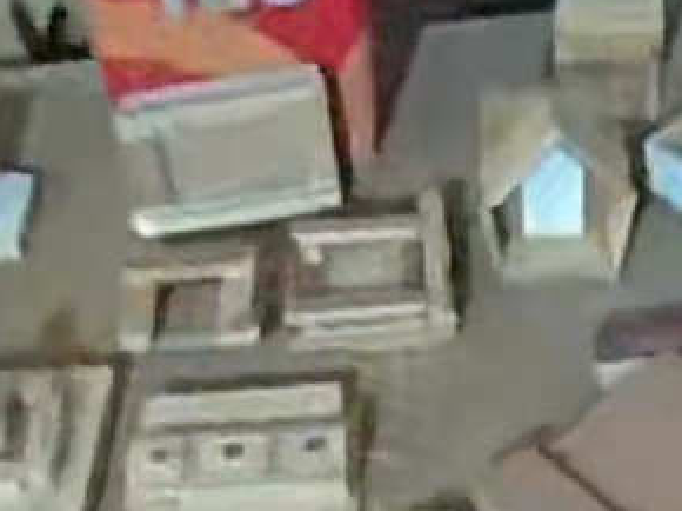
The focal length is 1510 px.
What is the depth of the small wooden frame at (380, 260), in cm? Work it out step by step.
Endpoints: (282, 269), (454, 269)
True size: about 9.9 cm
Size in pixels = 454 - 282 = 172 px
Depth = focal length * true size / size in pixels = 1510 * 9.9 / 172 = 86.9 cm
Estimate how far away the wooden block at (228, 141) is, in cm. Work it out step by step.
Endpoints: (122, 169), (334, 136)
True size: about 13.2 cm
Size in pixels = sqrt((334 - 122)^2 + (169 - 136)^2) = 215 px
Depth = focal length * true size / size in pixels = 1510 * 13.2 / 215 = 92.7 cm
